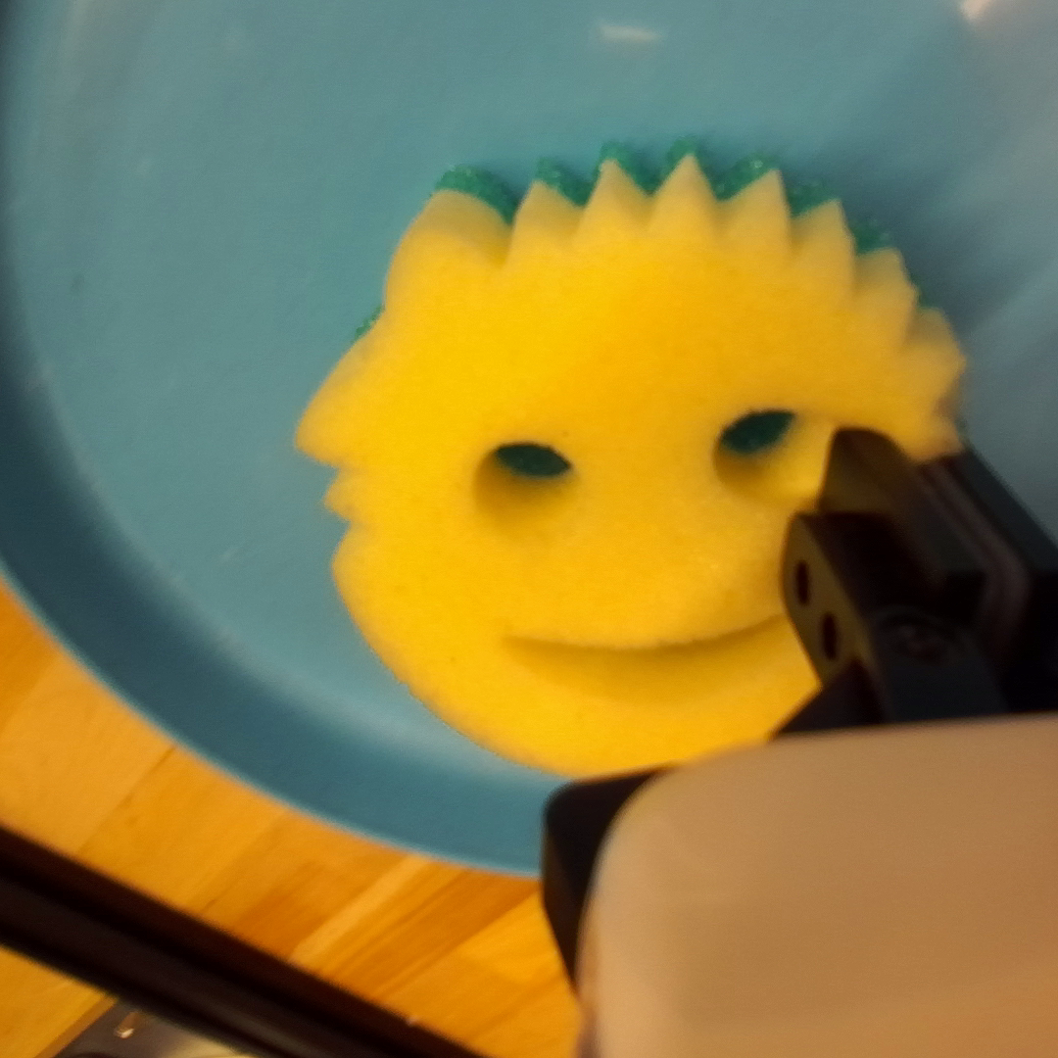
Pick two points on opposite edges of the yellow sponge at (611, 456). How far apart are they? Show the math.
Real size ≈ 10.0 cm
Endpoints: (453, 724), (779, 174)
Apparent size = √((779 - 453)² + (724 - 174)²) = 639 px
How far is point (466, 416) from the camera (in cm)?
15.2
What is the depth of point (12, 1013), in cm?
34.8
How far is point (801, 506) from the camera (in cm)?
15.5
